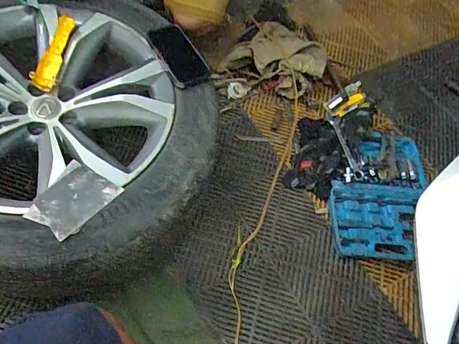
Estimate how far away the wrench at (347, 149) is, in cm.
107.3
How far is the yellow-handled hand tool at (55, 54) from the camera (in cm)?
85.5
